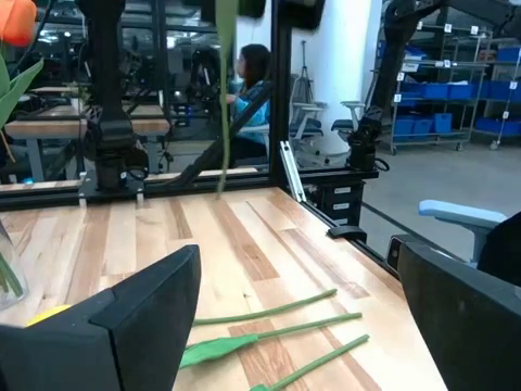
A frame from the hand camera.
how much do we translate the arm in the plane normal to the approach direction to target the orange tulip at pixel (10, 21)
Answer in a sentence. Answer: The sideways and vertical offset from the gripper's axis to the orange tulip at pixel (10, 21) is 24.7 cm to the left and 9.9 cm up.
how far is the orange tulip at pixel (10, 21) in front of gripper along the direction its pointing
Answer in a sentence. Answer: The approach depth from the fingertips to the orange tulip at pixel (10, 21) is about 25.2 cm.
